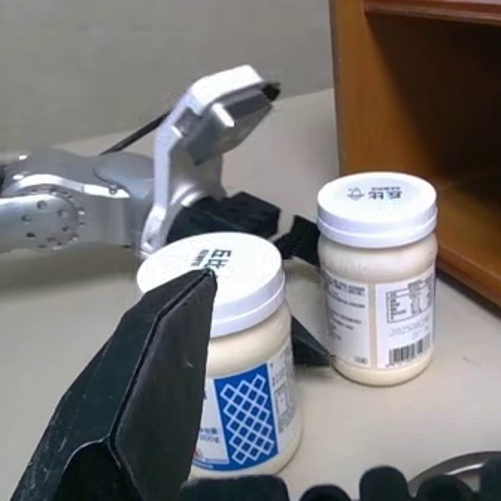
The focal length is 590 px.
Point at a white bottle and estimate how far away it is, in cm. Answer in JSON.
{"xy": [376, 221], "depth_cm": 24.2}
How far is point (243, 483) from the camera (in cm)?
6.2
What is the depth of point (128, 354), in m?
0.079
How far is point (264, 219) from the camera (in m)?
0.320
